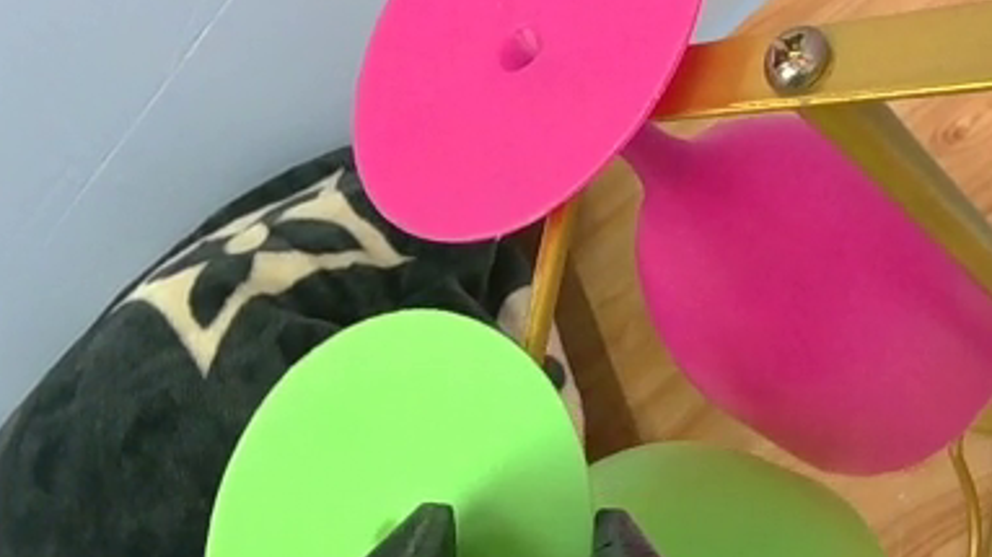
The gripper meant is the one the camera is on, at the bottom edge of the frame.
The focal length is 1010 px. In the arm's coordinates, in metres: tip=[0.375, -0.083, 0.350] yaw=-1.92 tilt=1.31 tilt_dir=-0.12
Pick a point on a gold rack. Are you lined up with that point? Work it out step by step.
Gold rack: pixel (840, 73)
Spot straight below the gripper: (521, 535)
Gap right in the picture: about 0.055 m
Gap up in the picture: about 0.055 m
Picture right, in the arm's axes = (cos(yaw), sin(yaw)) = (cos(-1.92), sin(-1.92)) = (-0.342, -0.940)
Picture up, in the arm's axes = (-sin(yaw), cos(yaw)) = (0.940, -0.342)
Move = gap right * picture right + gap up * picture up = 0.055 * (-0.342, -0.940) + 0.055 * (0.940, -0.342) = (0.033, -0.071) m
New position = tip + move = (0.375, -0.083) + (0.033, -0.071) = (0.408, -0.154) m
Distance to move = sqrt(0.033^2 + (-0.071)^2) = 0.078 m
Lined up (within 0.02 m)? 0.078 >= 0.02, so no
